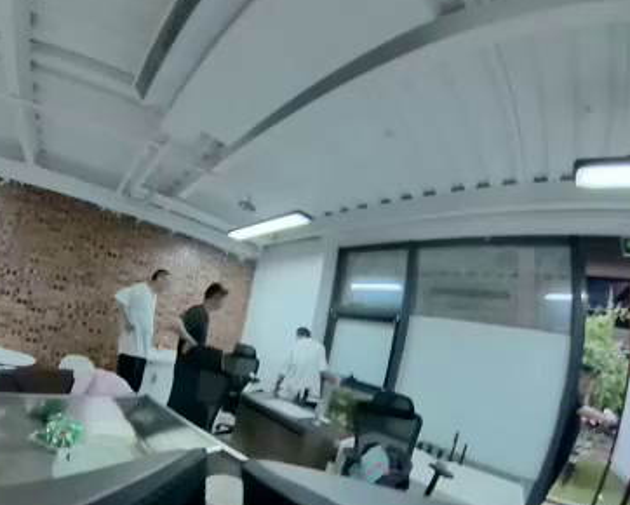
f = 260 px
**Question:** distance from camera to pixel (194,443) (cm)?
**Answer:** 44.6

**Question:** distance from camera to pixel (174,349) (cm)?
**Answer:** 316.1

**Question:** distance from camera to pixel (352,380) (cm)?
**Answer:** 279.8

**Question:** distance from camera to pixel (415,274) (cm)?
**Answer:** 293.6

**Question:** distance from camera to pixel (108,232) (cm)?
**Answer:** 269.2

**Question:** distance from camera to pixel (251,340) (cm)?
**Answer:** 360.6

